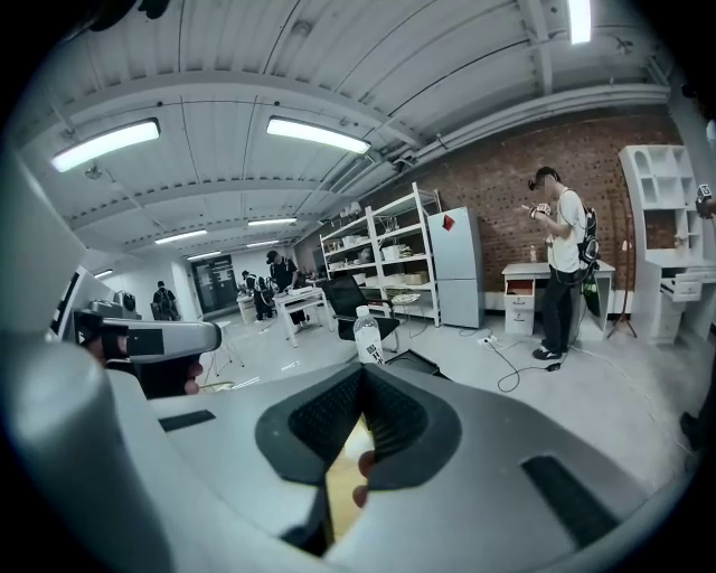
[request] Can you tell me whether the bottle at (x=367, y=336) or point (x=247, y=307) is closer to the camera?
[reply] The bottle at (x=367, y=336).
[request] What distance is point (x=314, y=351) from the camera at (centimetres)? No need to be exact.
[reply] Depth: 226 centimetres.
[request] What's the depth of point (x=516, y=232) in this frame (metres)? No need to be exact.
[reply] It's 1.68 metres away.
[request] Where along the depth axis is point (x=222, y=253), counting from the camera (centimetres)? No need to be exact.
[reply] I'd say 478 centimetres.
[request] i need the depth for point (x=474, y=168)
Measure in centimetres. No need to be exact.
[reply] About 184 centimetres.
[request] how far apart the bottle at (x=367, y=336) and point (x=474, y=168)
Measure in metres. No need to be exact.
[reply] I get 2.74 metres.
